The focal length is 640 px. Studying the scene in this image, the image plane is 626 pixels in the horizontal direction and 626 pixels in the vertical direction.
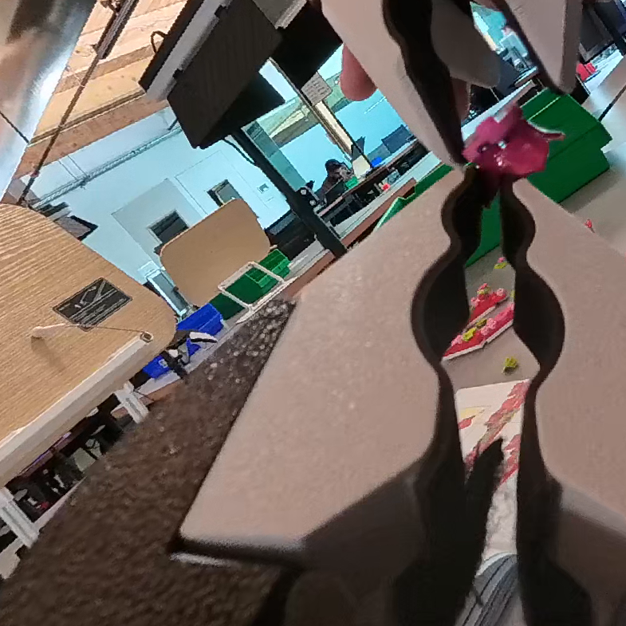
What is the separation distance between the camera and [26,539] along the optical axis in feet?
2.034

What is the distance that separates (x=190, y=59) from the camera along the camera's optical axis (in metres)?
0.792

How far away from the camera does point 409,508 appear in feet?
0.235

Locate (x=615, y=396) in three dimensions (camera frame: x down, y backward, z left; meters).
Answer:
(0.011, -0.075, -0.038)

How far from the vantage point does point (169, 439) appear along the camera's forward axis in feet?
0.272

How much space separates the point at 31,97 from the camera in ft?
14.543

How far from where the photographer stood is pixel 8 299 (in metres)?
0.702

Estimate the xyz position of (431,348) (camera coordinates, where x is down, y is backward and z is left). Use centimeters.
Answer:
(0.5, -10.3, -2.0)

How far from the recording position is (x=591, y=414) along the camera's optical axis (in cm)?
7.3

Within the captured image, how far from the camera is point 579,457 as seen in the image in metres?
0.069

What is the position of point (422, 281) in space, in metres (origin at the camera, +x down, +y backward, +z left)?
(-0.005, -0.098, -0.018)

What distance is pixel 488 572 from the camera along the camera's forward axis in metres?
0.272
